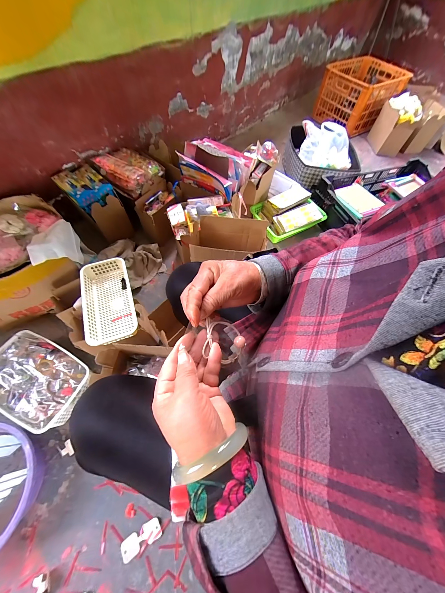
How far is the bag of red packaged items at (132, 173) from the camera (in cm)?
91.9
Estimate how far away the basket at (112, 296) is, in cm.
62.8
